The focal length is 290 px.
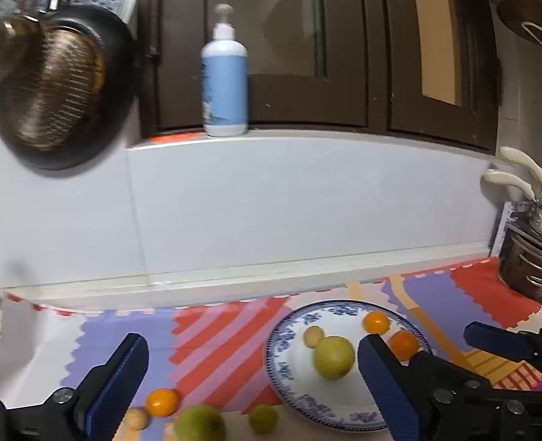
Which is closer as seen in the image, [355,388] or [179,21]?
[355,388]

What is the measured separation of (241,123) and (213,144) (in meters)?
0.05

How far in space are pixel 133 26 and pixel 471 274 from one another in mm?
739

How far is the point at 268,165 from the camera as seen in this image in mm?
377

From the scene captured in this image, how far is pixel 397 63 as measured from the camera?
42.4 cm

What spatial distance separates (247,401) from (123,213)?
28.6 centimetres

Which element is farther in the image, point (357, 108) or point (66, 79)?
point (357, 108)

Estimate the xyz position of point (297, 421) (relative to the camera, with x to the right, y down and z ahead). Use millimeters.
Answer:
(30, 200, 238)

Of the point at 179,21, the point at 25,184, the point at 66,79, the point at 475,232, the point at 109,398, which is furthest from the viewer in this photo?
the point at 475,232

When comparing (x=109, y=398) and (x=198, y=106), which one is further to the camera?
(x=198, y=106)

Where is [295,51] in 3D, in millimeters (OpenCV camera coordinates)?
(42, -275, 407)

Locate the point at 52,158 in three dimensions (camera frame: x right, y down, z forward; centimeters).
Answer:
(-27.0, -8.9, 27.8)

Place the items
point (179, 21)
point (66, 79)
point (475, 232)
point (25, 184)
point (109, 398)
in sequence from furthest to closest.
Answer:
point (475, 232), point (179, 21), point (25, 184), point (66, 79), point (109, 398)

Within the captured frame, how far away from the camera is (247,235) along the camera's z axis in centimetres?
40.7

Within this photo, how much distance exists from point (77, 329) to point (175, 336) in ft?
0.54

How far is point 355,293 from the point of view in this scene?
1.443ft

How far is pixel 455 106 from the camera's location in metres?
0.48

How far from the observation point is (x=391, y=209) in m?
0.45

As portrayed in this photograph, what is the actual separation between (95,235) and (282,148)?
11.25 inches

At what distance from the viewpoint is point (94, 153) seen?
1.008 feet

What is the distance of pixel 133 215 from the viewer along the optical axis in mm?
359

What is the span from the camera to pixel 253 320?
15.46 inches

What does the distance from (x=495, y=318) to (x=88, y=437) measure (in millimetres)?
560
